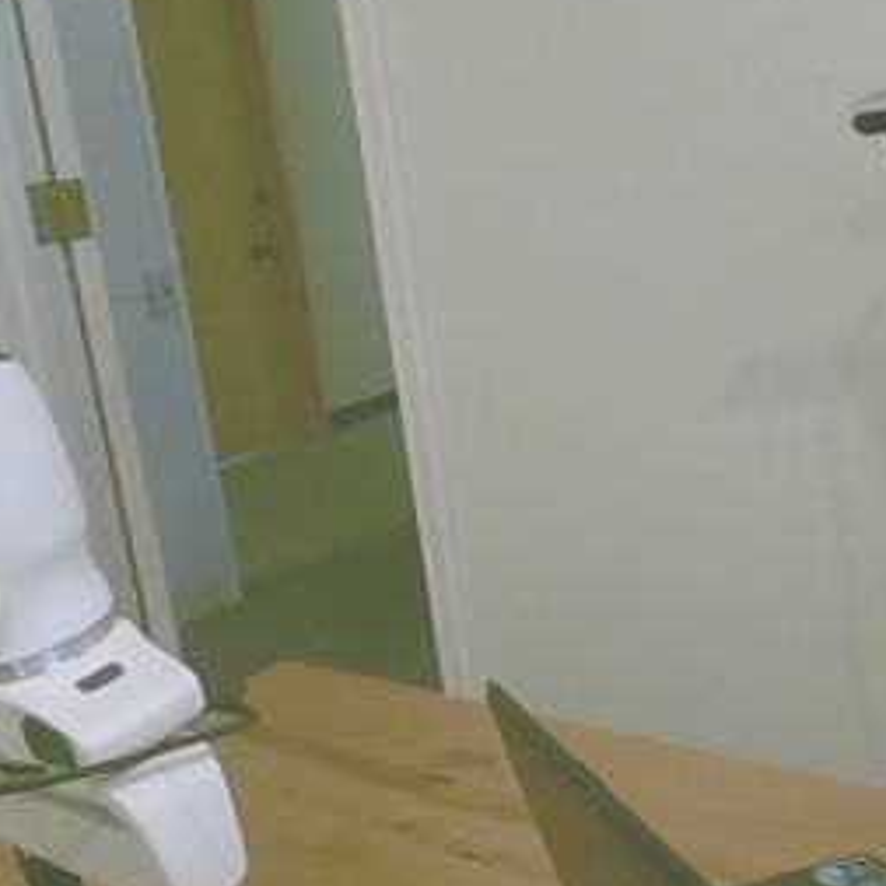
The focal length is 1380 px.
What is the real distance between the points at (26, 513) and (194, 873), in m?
0.170
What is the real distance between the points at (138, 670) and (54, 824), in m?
0.102
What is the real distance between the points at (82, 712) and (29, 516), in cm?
8.6
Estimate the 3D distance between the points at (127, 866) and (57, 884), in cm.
10.9
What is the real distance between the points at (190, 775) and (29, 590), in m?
0.105
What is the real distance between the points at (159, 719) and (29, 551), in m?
0.090
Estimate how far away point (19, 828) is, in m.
0.675
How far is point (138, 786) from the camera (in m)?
0.579
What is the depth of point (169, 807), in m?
0.584
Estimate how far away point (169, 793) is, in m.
0.586
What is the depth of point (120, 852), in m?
0.614
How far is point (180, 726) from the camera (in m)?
0.599
